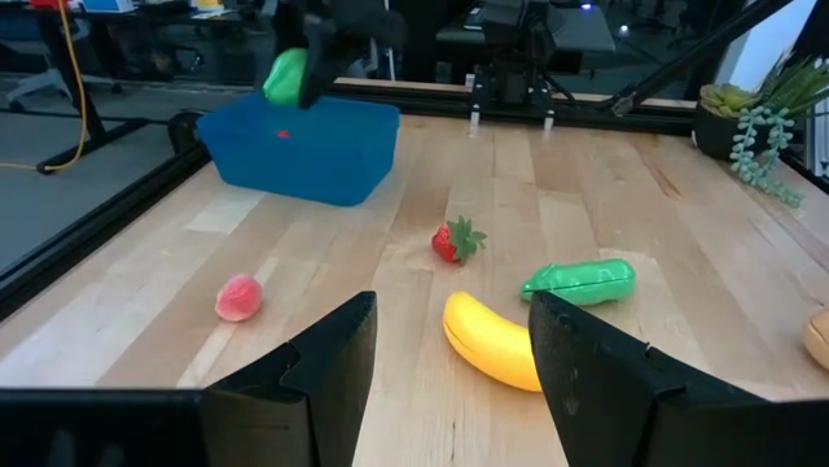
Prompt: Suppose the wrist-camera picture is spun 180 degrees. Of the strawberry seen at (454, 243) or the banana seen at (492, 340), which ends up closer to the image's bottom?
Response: The strawberry.

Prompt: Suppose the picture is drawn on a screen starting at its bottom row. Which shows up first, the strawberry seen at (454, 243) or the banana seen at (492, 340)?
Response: The banana.

